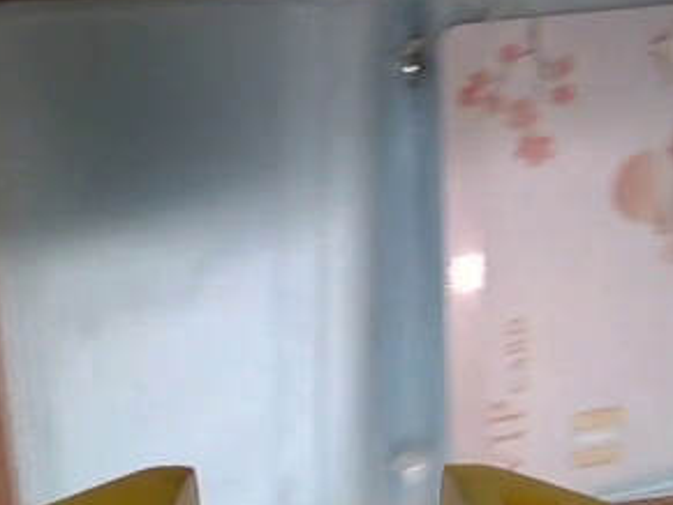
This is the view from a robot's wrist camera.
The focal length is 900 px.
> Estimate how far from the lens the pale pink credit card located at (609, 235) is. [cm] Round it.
15 cm
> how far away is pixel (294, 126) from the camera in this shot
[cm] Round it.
14 cm
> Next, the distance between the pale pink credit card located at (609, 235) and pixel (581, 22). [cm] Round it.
4 cm
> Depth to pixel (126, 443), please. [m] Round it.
0.15 m
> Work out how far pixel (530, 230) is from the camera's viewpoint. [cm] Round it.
15 cm
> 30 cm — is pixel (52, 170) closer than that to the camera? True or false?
true
